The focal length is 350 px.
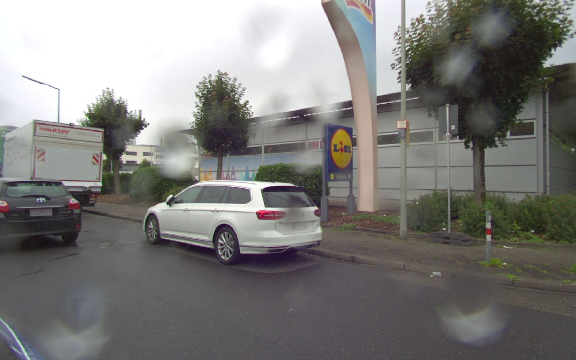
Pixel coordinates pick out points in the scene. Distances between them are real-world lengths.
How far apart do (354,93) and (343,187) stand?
23.3 feet

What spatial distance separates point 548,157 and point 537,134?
4.35 ft

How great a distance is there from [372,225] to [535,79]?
5.83 metres

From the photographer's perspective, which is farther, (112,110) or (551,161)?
(112,110)

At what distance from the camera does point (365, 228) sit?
9.37m

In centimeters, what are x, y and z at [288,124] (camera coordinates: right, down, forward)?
(1, -336, 2140)

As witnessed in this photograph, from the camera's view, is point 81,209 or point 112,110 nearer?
point 81,209

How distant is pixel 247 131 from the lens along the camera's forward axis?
17.1m

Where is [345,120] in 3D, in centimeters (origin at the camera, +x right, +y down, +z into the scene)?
(311, -310, 1855)

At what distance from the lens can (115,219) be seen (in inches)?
558

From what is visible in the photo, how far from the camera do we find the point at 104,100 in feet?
80.2

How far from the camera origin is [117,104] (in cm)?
2481

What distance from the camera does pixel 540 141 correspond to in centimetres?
1273

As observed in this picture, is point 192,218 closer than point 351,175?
Yes

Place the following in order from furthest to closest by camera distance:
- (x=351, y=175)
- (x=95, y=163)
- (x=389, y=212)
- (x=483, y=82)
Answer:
1. (x=95, y=163)
2. (x=389, y=212)
3. (x=351, y=175)
4. (x=483, y=82)

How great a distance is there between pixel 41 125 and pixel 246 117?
8.40 meters

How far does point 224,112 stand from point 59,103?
19.9 meters

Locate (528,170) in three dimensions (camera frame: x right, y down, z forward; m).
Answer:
(9.10, -0.34, 13.03)

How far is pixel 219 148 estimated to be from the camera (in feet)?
56.5

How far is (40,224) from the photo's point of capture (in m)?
7.13

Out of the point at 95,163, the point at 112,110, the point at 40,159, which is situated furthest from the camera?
the point at 112,110

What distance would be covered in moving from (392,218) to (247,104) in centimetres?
937

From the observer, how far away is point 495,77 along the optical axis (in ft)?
27.0
